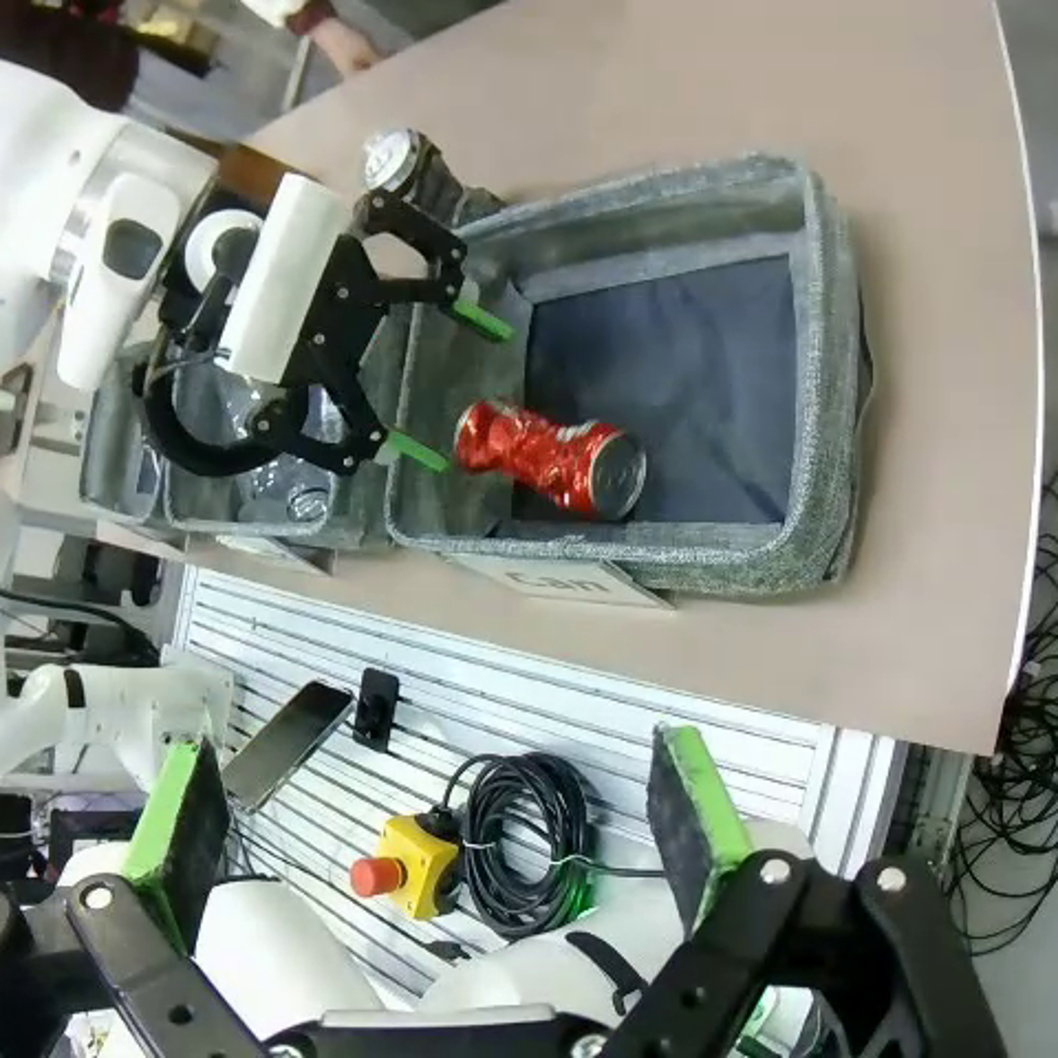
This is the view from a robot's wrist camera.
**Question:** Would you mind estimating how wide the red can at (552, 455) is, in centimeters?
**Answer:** 4.6 centimeters

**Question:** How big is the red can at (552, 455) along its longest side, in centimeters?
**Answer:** 12.1 centimeters

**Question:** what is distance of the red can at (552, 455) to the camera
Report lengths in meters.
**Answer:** 0.457 meters

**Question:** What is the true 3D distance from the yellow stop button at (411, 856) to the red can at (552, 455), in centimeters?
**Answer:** 42.3 centimeters

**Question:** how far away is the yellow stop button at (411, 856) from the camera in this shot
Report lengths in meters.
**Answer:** 0.701 meters

